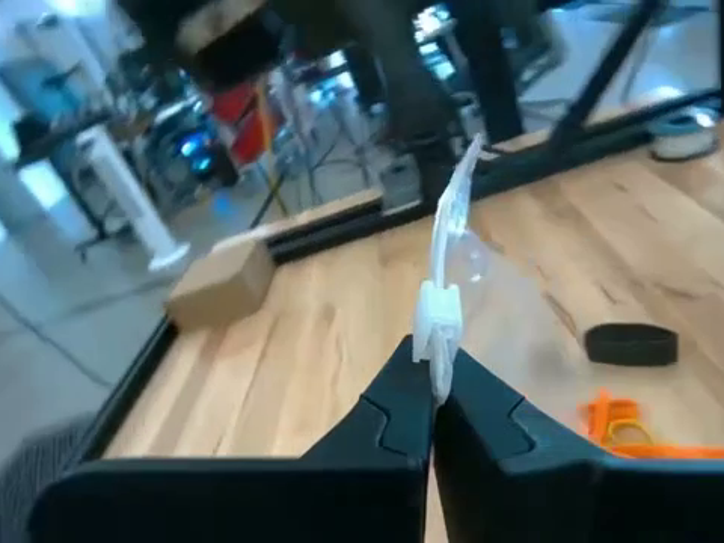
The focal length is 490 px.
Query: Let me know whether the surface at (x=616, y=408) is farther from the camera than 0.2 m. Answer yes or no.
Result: Yes.
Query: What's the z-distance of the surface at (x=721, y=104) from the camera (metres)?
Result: 0.545 m.
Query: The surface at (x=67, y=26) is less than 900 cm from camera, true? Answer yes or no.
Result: Yes.
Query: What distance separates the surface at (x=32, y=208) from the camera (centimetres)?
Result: 450.2 cm.
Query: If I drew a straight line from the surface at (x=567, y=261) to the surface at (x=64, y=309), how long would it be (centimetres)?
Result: 361.4 cm.
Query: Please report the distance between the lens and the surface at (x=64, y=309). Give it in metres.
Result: 3.322 m.
